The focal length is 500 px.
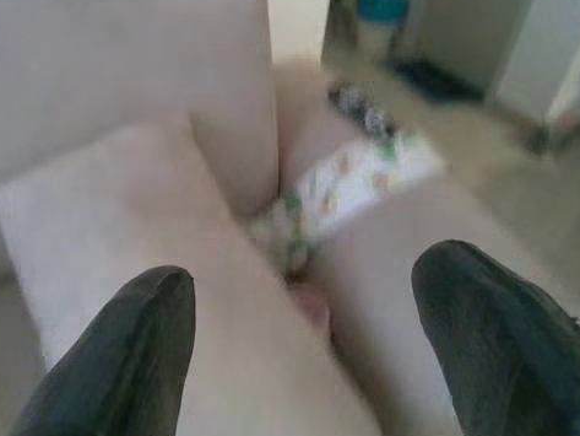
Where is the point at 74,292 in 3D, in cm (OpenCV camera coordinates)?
(-23.4, 8.1, 52.7)

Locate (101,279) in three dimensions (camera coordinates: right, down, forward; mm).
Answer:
(-203, 66, 526)

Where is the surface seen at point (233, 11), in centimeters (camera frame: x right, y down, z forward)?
(-8.5, -30.8, 74.2)

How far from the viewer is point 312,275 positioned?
739 millimetres

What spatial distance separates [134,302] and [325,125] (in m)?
0.779

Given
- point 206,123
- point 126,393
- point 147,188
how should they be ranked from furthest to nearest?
point 206,123, point 147,188, point 126,393

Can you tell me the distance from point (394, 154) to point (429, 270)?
67.4 cm

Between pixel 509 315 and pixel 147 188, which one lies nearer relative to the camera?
pixel 509 315

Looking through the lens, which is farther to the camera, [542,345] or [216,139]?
[216,139]

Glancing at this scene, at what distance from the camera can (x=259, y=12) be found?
765 mm

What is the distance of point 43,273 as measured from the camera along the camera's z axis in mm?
563

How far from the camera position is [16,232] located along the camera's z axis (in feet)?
2.015

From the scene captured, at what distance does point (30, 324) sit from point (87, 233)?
0.633 feet

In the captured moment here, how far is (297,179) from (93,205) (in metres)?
0.324

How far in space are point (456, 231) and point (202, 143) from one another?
38.9 centimetres

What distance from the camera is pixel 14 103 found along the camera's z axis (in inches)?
24.56

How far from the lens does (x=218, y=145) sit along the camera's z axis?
2.546ft

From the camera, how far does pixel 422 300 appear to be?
4.15 inches

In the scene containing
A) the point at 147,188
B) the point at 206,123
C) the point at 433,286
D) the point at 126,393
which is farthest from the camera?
the point at 206,123

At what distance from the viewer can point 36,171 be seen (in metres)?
0.655

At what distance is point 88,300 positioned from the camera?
51.4 centimetres

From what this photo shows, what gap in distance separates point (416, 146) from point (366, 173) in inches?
3.81

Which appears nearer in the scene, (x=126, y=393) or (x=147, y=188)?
(x=126, y=393)
